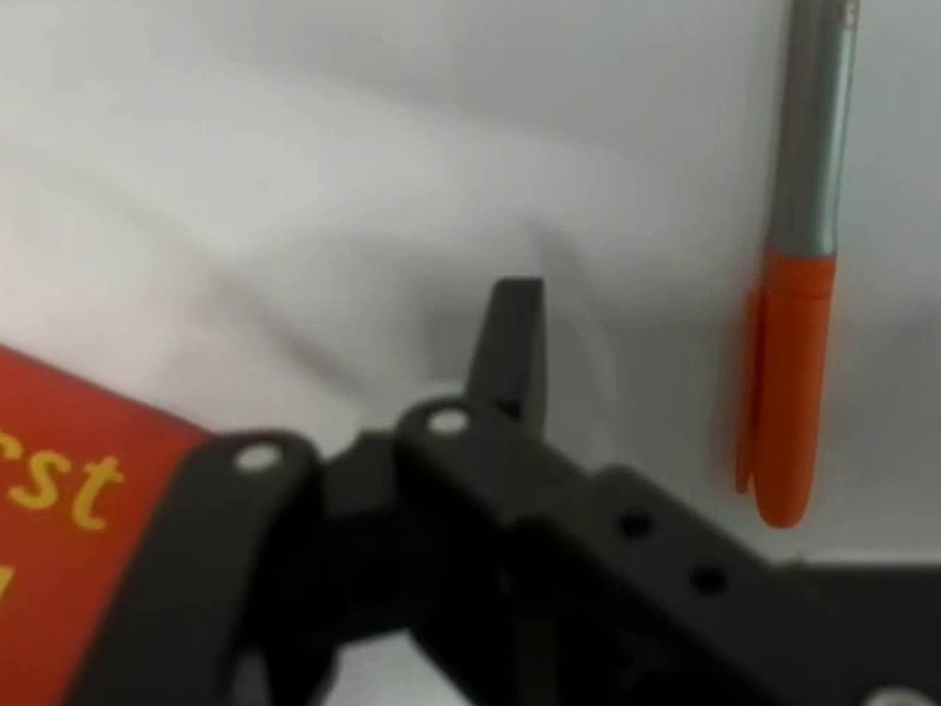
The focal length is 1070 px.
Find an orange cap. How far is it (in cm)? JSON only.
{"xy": [790, 302], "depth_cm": 20.4}
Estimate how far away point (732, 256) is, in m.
0.207
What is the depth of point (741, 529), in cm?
23.4
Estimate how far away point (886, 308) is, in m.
0.214
